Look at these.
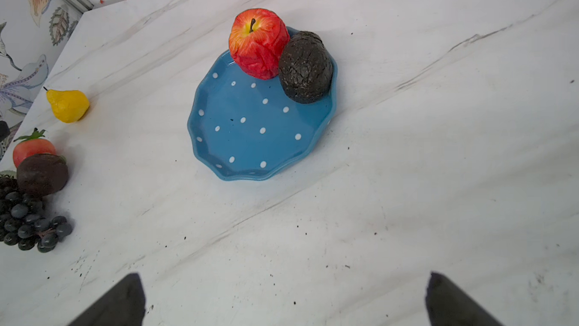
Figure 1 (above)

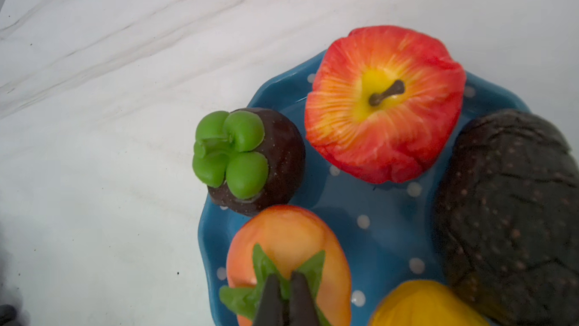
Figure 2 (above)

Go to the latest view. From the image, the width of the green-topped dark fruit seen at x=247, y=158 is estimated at 5.8 centimetres.
